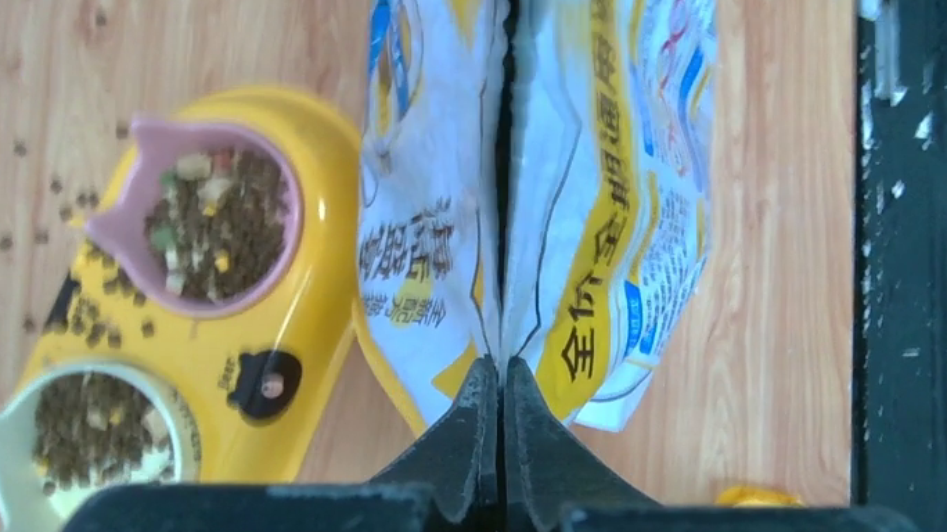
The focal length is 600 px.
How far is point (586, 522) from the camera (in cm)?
3.7
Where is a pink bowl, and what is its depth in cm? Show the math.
Location: (168, 139)
Edge pixels: (160, 302), (242, 126)
Size in pixels = √((242 − 160)² + (302 − 126)²) = 194 px
True size ≈ 12.6 cm
Depth = focal length × true size / size in pixels = 600 × 12.6 / 194 = 39.0 cm
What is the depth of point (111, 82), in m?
0.449
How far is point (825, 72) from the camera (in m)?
0.394
